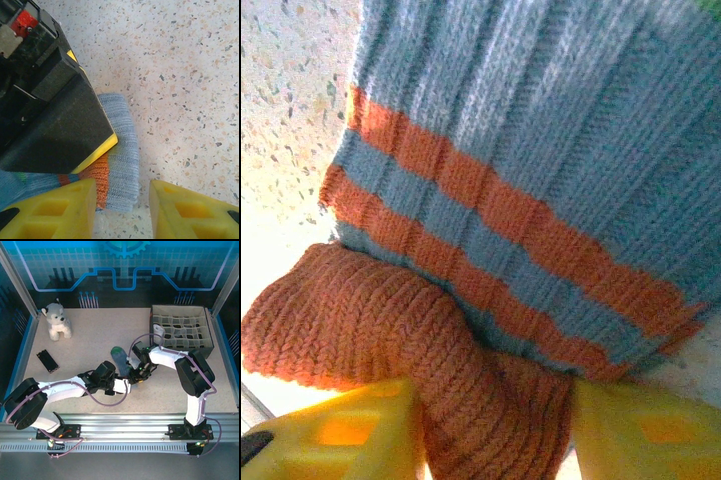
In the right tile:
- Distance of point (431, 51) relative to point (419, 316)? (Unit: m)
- about 0.050 metres
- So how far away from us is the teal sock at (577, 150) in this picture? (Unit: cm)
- about 6.2 centimetres
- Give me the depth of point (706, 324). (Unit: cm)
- about 7.1 centimetres
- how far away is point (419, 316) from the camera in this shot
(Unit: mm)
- about 80 millimetres
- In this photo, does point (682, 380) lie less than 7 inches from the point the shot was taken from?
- yep
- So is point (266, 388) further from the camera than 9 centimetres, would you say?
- yep
